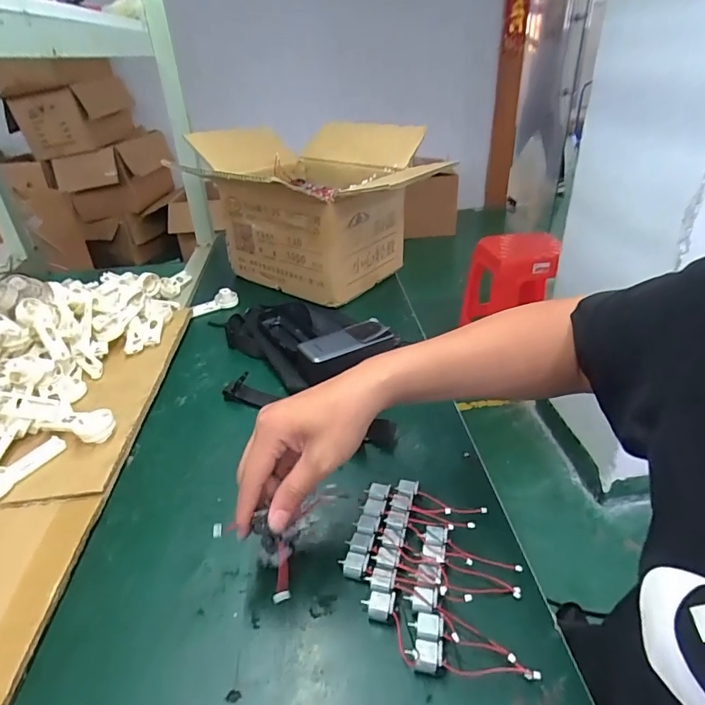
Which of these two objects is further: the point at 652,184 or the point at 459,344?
the point at 652,184

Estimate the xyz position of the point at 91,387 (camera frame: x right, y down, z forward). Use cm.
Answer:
(-35.0, 4.7, 61.9)

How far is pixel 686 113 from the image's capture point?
1.182 meters

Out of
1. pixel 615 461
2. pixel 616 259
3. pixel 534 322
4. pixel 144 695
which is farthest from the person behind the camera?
pixel 616 259

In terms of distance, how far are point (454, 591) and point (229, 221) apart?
0.734 meters

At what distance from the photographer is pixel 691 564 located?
0.249m

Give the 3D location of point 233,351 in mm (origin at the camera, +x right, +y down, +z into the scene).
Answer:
(-183, -2, 709)

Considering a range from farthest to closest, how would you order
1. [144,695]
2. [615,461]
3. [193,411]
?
[615,461] > [193,411] > [144,695]

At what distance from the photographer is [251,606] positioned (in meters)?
0.383

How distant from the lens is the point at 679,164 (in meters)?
1.275

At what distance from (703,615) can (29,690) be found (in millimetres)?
426

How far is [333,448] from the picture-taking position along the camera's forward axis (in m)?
0.361

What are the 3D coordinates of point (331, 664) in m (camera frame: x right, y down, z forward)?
(-0.016, 0.229, 0.348)

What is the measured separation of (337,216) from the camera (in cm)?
72.5

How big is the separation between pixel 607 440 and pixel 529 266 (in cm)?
74.9

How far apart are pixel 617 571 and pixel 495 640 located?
1017mm

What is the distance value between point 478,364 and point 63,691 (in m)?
0.395

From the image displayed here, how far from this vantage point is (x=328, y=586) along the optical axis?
39.8 centimetres

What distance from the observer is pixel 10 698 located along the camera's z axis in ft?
1.056

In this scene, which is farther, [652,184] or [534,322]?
[652,184]

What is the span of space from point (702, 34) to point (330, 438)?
1.341 m

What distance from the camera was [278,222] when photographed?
0.794 m

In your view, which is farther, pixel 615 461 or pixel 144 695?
pixel 615 461
